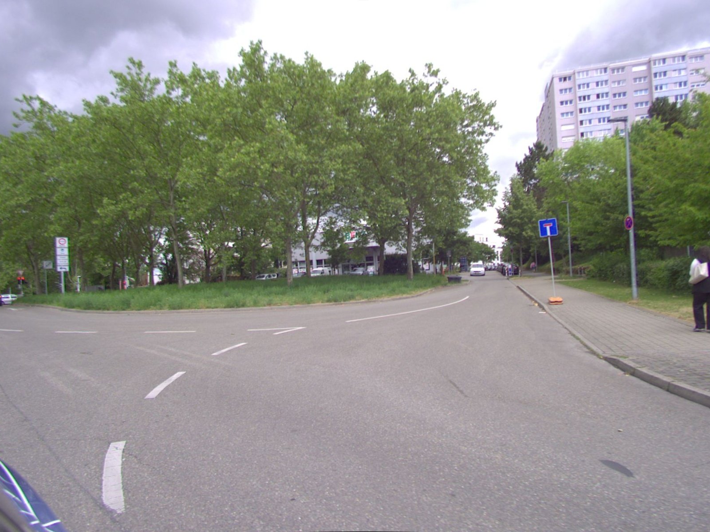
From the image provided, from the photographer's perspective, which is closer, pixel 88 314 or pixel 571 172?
pixel 88 314

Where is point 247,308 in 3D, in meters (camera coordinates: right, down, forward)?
(-4.39, 1.71, 18.24)

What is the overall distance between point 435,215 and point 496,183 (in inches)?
217

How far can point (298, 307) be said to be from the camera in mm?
18845

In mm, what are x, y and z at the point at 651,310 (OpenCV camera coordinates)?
(8220, 1216, 12060)

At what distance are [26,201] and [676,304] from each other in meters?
33.5

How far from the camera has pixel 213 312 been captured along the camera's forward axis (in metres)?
17.9

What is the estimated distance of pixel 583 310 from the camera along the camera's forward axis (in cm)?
1396

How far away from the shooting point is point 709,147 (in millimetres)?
13032

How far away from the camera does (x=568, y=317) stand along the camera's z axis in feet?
42.1

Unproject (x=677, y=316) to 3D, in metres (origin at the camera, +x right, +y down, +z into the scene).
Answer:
(7.91, 1.21, 10.63)

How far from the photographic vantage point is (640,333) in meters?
9.02

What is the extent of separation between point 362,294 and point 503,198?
23.5 meters

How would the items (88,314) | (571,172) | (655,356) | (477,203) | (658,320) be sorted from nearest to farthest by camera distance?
1. (655,356)
2. (658,320)
3. (88,314)
4. (477,203)
5. (571,172)

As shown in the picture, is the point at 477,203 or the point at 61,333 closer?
the point at 61,333

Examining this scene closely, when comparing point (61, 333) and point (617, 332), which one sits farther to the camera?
point (61, 333)

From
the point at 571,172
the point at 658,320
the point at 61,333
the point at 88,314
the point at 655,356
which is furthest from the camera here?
the point at 571,172

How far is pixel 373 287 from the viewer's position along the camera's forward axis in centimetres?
2727

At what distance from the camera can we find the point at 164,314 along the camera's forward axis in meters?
18.1

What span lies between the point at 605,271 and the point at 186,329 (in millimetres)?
24209

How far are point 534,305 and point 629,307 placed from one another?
4520mm

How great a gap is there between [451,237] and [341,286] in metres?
24.8

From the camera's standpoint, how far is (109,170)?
2960 centimetres
